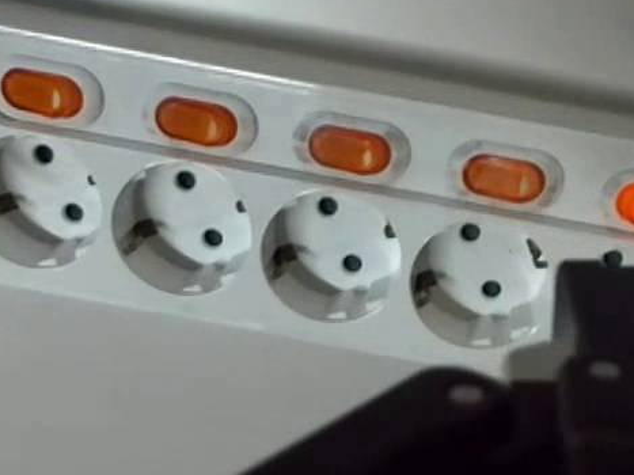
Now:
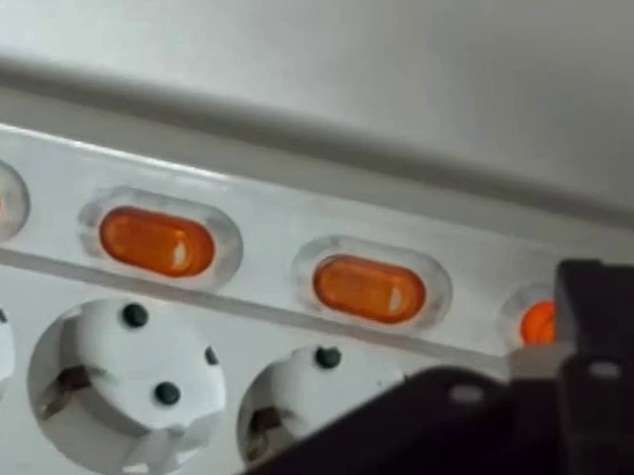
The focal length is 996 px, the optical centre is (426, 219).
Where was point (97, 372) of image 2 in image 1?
[301, 249]
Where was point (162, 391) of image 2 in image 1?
[348, 261]
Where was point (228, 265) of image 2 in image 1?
[401, 164]
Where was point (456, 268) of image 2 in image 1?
[568, 160]
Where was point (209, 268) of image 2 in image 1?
[387, 167]
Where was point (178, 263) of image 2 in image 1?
[366, 165]
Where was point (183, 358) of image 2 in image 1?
[366, 236]
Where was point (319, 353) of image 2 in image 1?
[464, 229]
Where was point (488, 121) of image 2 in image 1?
[586, 49]
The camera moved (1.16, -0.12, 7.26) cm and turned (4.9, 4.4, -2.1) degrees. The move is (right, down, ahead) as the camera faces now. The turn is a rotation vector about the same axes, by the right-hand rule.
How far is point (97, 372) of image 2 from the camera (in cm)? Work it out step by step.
Same point in image 1: (301, 249)
Lens distortion: small
Without the rotation = (301, 249) rotated by (-4.9, -4.4, 2.1) degrees = (219, 330)
Disparity in x = 219 − 97 = 122 px
Pixels from centre = 219 − 426 = -207 px
Depth = (focal length × move right − pixels from centre × move ahead) ÷ disparity = (996 × 1.16 − (-207) × 7.26) ÷ 122 = (1155.36 − (-1502.82)) ÷ 122 = 2658.18 ÷ 122 = 21.8 cm
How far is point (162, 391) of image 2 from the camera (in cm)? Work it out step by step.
Same point in image 1: (348, 261)
Lens distortion: small
Without the rotation = (348, 261) rotated by (-4.9, -4.4, 2.1) degrees = (266, 343)
Disparity in x = 266 − 162 = 104 px
Pixels from centre = 266 − 426 = -160 px
Depth = (focal length × move right − pixels from centre × move ahead) ÷ disparity = (996 × 1.16 − (-160) × 7.26) ÷ 104 = (1155.36 − (-1161.6)) ÷ 104 = 2316.96 ÷ 104 = 22.3 cm
